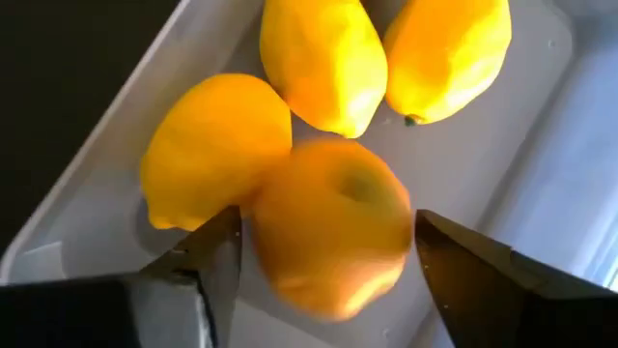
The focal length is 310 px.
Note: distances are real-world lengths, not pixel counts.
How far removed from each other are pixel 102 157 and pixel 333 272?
0.390 ft

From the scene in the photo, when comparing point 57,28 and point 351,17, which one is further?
point 57,28

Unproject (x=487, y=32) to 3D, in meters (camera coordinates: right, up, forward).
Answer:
(0.070, 0.056, 0.122)

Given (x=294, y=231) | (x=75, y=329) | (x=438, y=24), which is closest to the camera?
(x=75, y=329)

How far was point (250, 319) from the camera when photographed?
0.16 meters

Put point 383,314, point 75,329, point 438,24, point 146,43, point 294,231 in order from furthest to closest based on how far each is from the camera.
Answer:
point 383,314 → point 146,43 → point 438,24 → point 294,231 → point 75,329

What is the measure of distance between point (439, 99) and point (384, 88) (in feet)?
0.08

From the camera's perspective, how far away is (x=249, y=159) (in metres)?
0.11

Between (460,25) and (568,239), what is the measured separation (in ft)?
0.43

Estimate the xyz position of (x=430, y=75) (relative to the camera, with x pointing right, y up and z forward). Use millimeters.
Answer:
(49, 40, 127)

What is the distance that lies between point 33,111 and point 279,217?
0.12 m

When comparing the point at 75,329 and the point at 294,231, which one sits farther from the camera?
the point at 294,231

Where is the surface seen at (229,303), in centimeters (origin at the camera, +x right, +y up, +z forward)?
(-2.1, -3.4, 8.2)

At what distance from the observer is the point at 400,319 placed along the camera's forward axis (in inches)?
6.75

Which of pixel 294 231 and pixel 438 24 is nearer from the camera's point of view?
pixel 294 231

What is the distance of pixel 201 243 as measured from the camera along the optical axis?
0.241 ft

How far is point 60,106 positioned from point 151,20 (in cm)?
5.6

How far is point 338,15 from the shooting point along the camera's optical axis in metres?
0.11

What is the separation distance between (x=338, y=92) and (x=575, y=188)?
15.4 centimetres

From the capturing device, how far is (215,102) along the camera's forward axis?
4.54 inches

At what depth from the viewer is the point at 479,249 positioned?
0.07 metres

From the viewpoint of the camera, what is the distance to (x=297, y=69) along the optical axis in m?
0.12

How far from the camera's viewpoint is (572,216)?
0.17m
